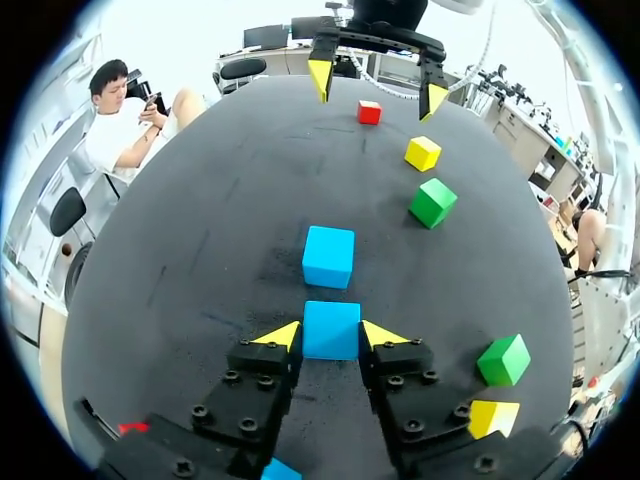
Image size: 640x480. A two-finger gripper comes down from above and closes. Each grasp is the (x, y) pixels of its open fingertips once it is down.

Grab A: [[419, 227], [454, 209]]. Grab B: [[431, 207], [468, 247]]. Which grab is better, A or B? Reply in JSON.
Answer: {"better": "A", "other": "finger_hits_object"}

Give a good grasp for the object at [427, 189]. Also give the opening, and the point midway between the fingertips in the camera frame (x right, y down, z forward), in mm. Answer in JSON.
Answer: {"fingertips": [[402, 185], [459, 233]], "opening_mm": 75, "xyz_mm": [98, -35, 185]}

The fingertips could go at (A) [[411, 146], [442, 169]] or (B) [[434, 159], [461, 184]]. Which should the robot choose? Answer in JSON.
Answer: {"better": "A", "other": "finger_hits_object"}

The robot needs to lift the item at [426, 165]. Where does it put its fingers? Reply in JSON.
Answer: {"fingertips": [[394, 145], [440, 178]]}

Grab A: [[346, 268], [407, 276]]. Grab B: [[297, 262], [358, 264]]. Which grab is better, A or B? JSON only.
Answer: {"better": "B", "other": "finger_hits_object"}

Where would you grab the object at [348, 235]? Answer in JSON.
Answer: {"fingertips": [[291, 261], [364, 267]]}

